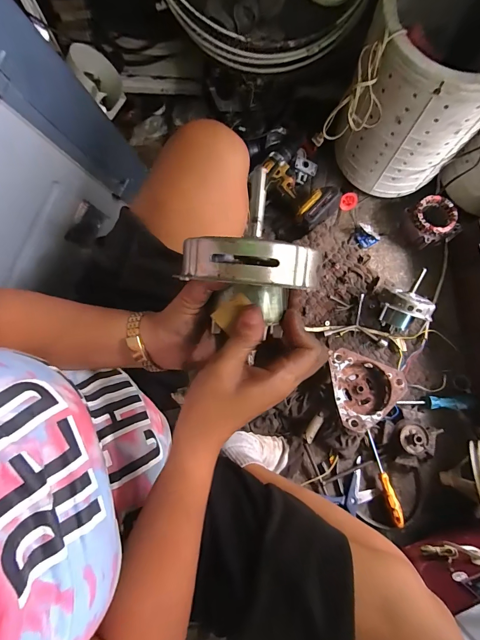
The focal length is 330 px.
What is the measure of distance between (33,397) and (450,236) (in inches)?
35.84

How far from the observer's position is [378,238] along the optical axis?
2.674 feet

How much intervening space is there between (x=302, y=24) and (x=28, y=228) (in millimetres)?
602

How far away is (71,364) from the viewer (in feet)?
1.09

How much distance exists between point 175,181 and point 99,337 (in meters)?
0.19

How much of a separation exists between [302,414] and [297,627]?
369 mm

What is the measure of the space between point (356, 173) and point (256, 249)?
0.68 meters

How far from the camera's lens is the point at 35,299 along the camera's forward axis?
1.147ft

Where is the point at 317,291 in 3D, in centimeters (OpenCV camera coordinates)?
(19.2, -6.9, 79.3)

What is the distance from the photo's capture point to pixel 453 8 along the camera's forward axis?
1.901 ft

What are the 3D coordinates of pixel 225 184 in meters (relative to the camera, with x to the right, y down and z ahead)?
(-0.014, -0.153, 0.377)

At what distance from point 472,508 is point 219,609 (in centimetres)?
55.5

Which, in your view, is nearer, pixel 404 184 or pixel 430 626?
pixel 430 626

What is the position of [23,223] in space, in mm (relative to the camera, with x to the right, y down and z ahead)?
(-331, -148, 526)

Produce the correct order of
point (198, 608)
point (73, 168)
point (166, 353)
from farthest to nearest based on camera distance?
point (73, 168) → point (198, 608) → point (166, 353)

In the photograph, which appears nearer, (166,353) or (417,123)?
(166,353)

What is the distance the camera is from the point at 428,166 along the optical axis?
0.70 m

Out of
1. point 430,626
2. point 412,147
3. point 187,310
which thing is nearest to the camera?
point 187,310

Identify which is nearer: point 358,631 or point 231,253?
point 231,253

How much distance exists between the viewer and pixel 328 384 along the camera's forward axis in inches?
27.70

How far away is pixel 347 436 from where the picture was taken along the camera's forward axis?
2.270 feet

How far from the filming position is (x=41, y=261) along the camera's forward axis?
1.893 ft

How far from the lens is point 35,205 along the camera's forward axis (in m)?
0.52
